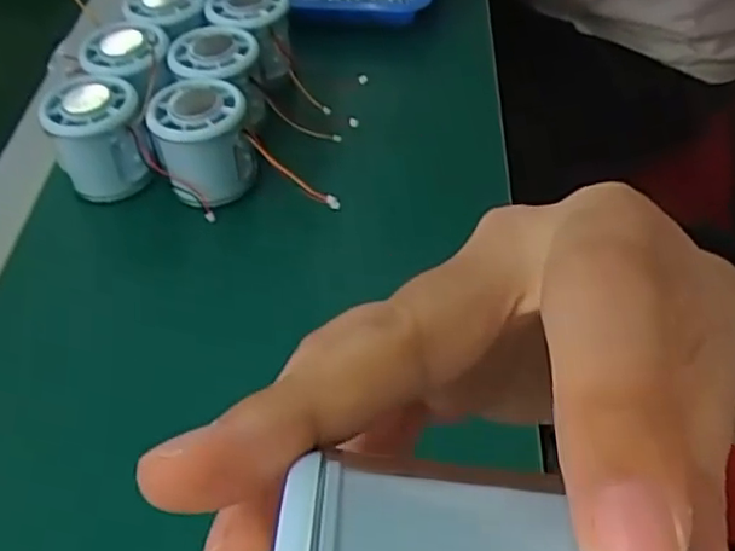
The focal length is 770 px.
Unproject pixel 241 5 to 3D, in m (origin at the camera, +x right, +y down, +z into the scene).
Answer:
(-0.086, -0.184, 0.522)

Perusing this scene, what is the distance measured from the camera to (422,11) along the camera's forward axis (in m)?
0.583

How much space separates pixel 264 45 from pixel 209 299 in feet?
0.588

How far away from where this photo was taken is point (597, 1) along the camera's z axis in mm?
756

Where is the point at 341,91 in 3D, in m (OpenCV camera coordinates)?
(-0.018, -0.127, 0.528)

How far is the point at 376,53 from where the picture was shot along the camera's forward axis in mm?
573

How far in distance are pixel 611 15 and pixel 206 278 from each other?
50.4 cm

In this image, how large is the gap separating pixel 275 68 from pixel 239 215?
123 mm

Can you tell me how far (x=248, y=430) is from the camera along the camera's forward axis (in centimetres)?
11.6

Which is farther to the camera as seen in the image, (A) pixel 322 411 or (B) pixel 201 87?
(B) pixel 201 87

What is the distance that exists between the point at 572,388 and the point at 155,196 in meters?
0.411

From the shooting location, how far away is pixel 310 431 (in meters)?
0.121

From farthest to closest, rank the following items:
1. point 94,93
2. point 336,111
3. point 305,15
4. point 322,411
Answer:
point 305,15
point 336,111
point 94,93
point 322,411

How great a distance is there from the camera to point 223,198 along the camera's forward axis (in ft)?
1.522

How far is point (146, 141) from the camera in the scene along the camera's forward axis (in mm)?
456

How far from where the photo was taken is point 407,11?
584 mm

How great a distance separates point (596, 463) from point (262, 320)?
1.343 ft

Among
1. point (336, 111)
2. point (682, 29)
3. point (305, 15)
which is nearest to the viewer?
point (336, 111)

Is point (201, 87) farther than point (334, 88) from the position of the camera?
No

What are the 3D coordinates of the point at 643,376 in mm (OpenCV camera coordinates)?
(37, 14, 104)

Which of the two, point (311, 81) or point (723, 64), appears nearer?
point (311, 81)

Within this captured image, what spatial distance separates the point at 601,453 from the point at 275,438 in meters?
0.048

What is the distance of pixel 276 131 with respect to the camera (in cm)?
49.7
